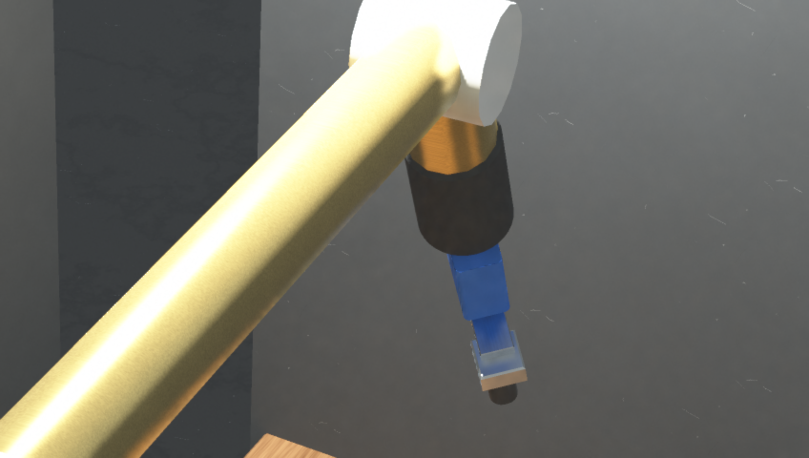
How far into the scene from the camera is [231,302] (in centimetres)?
104.7

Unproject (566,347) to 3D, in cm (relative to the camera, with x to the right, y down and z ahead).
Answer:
(9.5, 7.0, 165.8)

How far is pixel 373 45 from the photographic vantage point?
124.6 cm

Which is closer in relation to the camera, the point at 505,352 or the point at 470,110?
the point at 470,110

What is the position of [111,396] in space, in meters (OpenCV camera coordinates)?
(-0.101, 0.058, 0.971)

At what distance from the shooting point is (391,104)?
1.19 meters

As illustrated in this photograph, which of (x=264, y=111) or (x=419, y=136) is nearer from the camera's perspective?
(x=419, y=136)

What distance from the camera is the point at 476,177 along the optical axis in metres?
1.34

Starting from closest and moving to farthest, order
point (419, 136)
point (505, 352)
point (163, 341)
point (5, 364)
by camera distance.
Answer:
point (163, 341), point (419, 136), point (505, 352), point (5, 364)

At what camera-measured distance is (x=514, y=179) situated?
161.5 centimetres

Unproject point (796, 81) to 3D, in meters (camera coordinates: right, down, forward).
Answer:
(0.208, -0.078, 1.498)

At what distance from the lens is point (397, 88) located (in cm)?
120.4

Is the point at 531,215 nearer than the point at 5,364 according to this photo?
Yes

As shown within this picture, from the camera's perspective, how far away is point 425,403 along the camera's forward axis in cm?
172.9

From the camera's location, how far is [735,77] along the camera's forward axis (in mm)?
1514

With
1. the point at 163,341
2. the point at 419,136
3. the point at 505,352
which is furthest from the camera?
the point at 505,352

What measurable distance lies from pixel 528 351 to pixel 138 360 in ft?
2.30

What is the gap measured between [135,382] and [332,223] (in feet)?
0.55

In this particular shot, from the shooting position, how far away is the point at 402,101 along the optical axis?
3.941 feet

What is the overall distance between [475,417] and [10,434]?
0.80 meters

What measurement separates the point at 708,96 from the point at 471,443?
0.31 meters

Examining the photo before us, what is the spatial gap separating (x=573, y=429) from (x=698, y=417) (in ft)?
0.28

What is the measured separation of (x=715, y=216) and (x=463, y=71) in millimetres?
348
